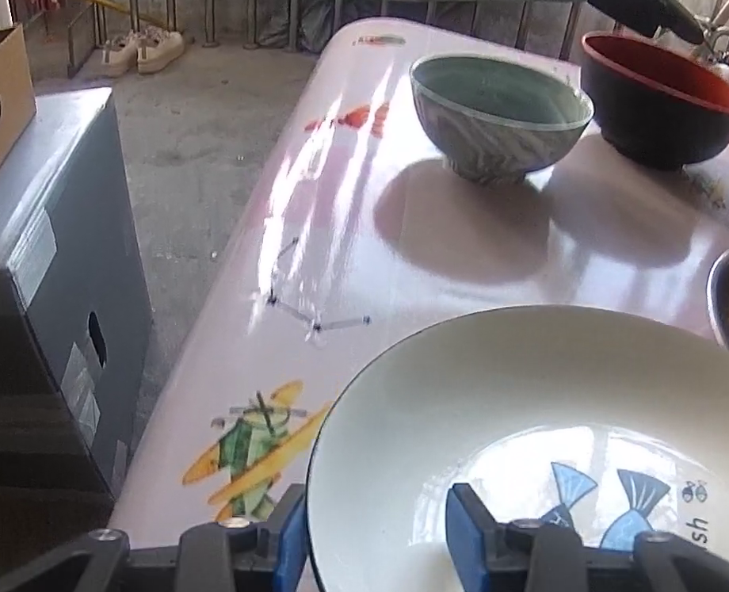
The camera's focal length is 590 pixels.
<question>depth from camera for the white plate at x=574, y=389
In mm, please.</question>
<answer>202 millimetres</answer>
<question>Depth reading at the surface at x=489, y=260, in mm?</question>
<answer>330 millimetres</answer>
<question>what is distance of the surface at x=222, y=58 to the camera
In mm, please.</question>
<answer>1877 millimetres</answer>
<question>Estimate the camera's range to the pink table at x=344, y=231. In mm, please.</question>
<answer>338 millimetres</answer>
